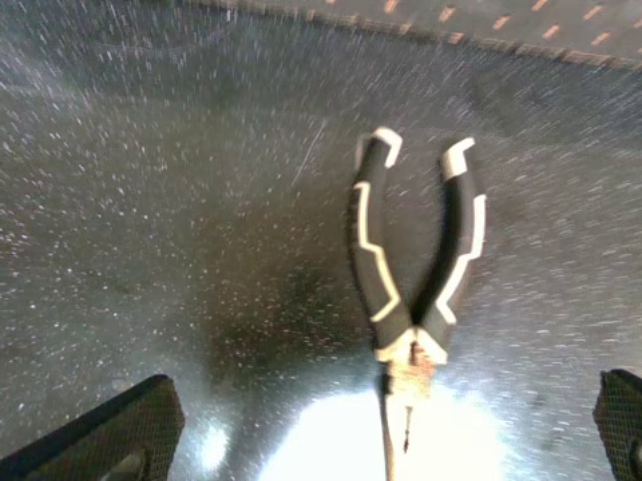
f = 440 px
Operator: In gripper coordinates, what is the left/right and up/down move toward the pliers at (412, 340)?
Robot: You'd move 0.4 inches right and 1.5 inches down.
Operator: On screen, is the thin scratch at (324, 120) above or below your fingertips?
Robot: In the shot, the thin scratch at (324, 120) is above the fingertips.
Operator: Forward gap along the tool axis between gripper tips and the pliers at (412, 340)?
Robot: That'd be 2.7 inches.
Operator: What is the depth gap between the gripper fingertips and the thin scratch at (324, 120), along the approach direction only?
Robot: Estimated 4.8 inches.
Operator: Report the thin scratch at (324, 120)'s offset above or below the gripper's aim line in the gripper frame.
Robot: Move 1.5 inches up.
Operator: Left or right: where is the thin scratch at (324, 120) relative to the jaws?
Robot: Left for the thin scratch at (324, 120).
